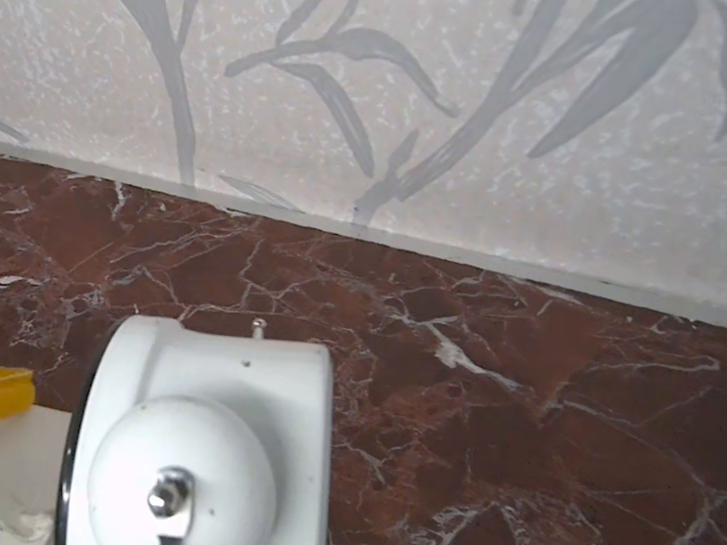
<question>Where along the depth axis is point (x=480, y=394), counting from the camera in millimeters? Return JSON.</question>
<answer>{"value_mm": 550}</answer>
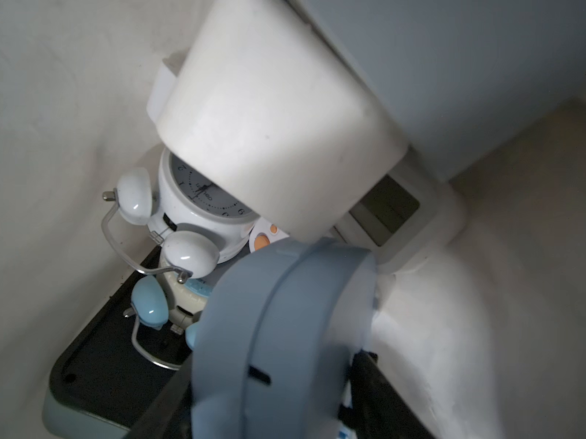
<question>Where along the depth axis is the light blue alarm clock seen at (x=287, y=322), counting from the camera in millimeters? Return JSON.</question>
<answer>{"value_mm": 66}</answer>
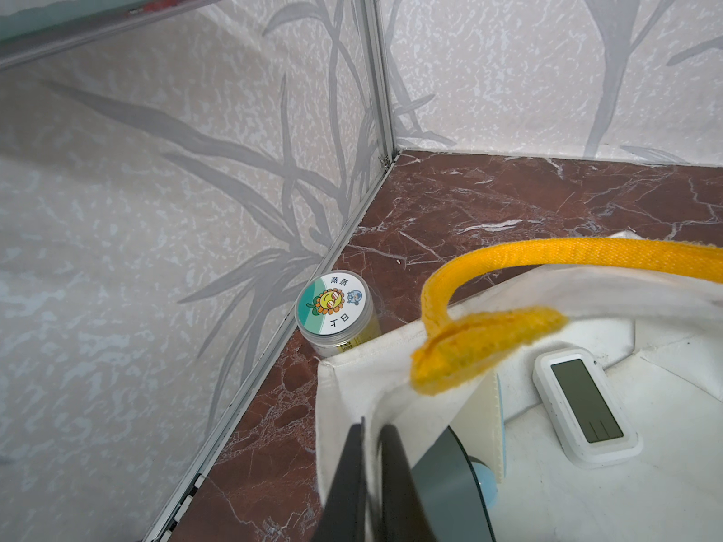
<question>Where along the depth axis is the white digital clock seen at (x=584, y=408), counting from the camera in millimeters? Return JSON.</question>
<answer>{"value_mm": 257}</answer>
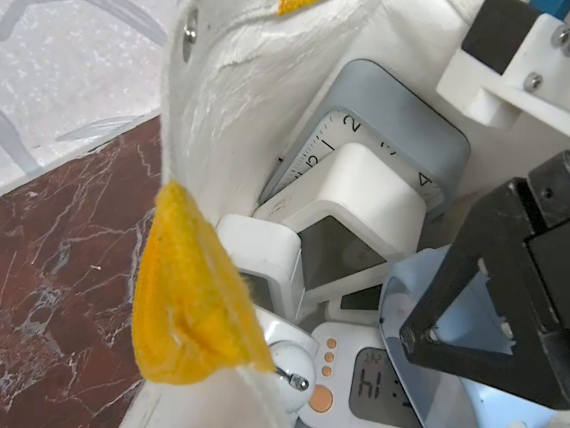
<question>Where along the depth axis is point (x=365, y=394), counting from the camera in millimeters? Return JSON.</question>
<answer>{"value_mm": 241}</answer>
